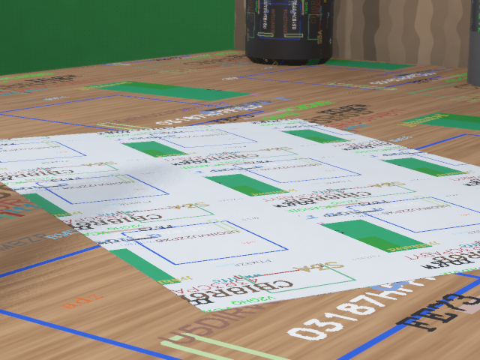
Tell me how far into the scene pixel [326, 124] sits, measured from the camera. Report lengths in m.
0.641 m
What distance is pixel [331, 251] from the camera at in m?
0.372 m
Pixel [19, 6]: less than 7.2 m from camera? True or false?
true
how far between pixel [438, 80] and pixel [223, 139]
Report lengths in m.
0.327 m
distance from camera to pixel [438, 80] in m?
0.866 m
For this image, determine the depth of pixel [271, 250]. Report lengths in m.
0.372 m
Depth-wise, pixel [223, 139] or pixel [421, 349]: which comes first?
pixel [421, 349]
